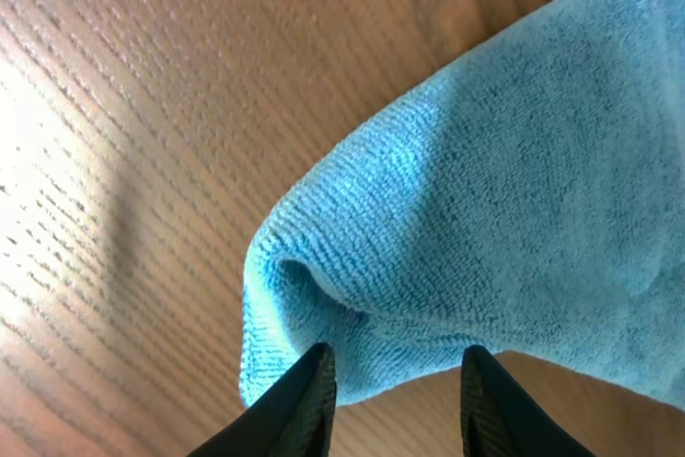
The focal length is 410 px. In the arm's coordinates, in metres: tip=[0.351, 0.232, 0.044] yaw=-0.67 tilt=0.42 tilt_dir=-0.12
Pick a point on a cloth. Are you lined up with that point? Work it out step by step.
Cloth: at (509, 221)
Spot straight below the gripper: (367, 334)
Error right in the image ≈ 0.043 m
Error up in the image ≈ 0.030 m
Image right, in the arm's axes = (cos(yaw), sin(yaw)) = (cos(-0.67), sin(-0.67)) = (0.784, -0.621)
Image up, in the arm's axes = (-sin(yaw), cos(yaw)) = (0.621, 0.784)
Move = error right × image right + error up × image up = 0.043 × (0.784, -0.621) + 0.030 × (0.621, 0.784) = (0.052, -0.003) m
Goal = tip + move = (0.351, 0.232) + (0.052, -0.003) = (0.403, 0.229) m
Distance to move = √(0.052² + (-0.003)²) = 0.052 m
Lined up (within 0.02 m)? 0.052 ≥ 0.02, so no
